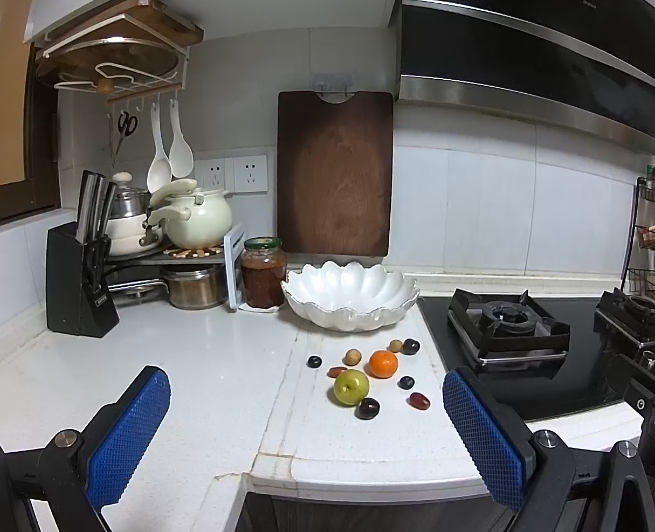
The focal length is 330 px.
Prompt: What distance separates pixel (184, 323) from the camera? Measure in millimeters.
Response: 640 mm

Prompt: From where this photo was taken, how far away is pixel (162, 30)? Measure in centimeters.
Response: 47.6 cm

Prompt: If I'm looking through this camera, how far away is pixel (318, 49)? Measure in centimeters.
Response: 67.9 cm

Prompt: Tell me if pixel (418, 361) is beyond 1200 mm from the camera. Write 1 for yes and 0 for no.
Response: 0

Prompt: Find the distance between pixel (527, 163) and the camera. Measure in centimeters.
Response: 72.4 cm

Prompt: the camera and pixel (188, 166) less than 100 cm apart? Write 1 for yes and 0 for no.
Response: 1

